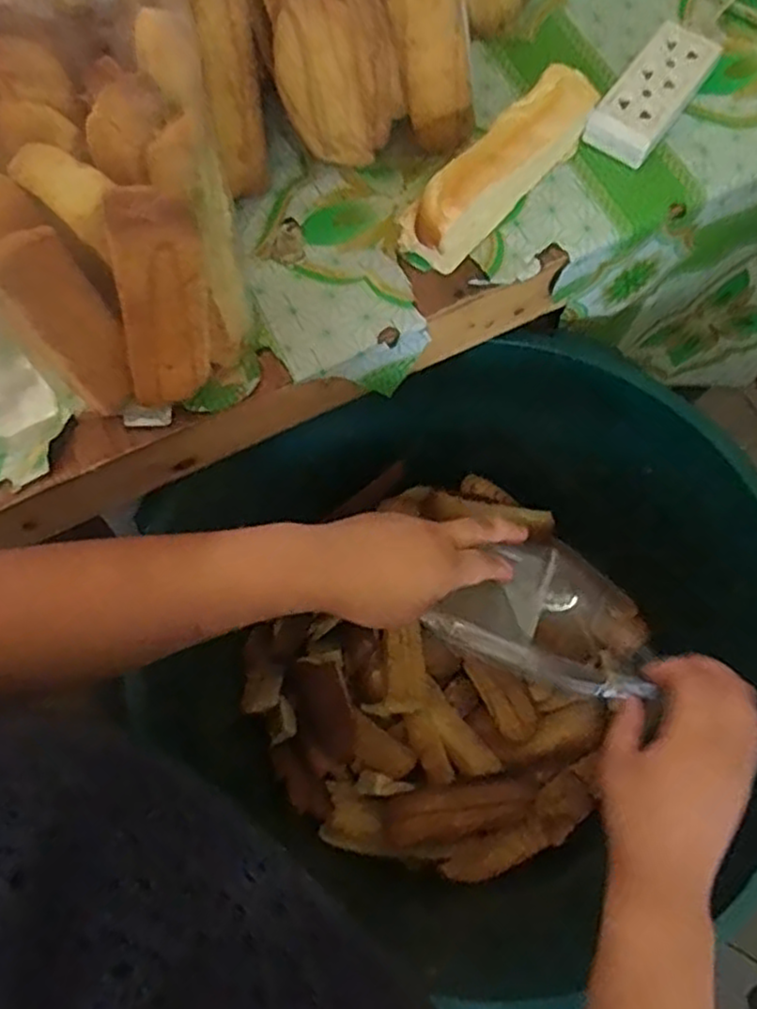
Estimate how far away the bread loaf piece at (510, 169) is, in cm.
44.8
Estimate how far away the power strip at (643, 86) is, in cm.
47.6
